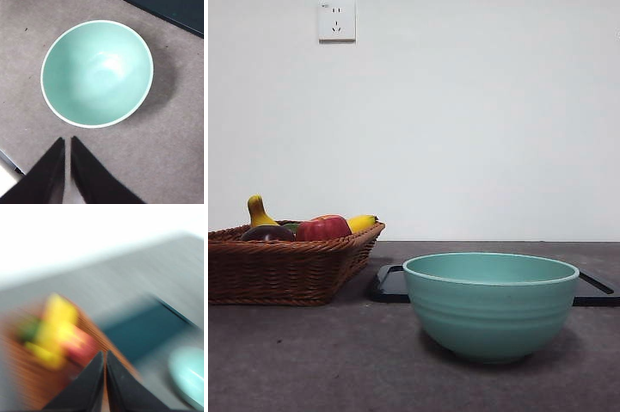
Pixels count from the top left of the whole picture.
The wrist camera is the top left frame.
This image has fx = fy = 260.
the teal bowl at (x=97, y=73) how wide
A) 4.8 inches B) 2.5 inches C) 17.9 inches D) 9.3 inches
A
Quick one: depth of the teal bowl at (x=97, y=73)?
A) 26.1 inches B) 13.1 inches
B
